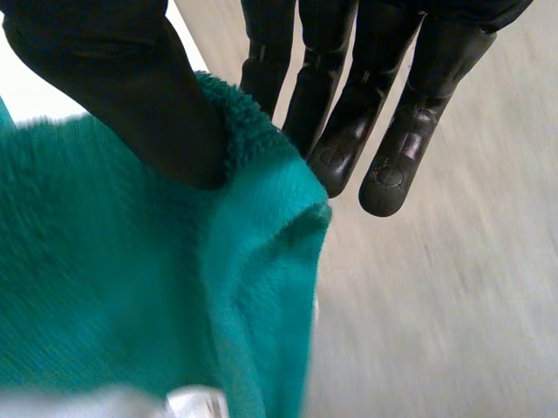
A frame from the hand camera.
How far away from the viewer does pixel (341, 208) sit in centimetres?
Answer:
61.5 cm
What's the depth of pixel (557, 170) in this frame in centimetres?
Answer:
50.6 cm
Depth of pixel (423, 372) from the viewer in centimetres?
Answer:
66.0 cm
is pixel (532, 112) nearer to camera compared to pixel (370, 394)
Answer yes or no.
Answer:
Yes
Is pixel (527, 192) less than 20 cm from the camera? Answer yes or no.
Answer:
No
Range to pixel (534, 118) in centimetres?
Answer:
49.7 cm
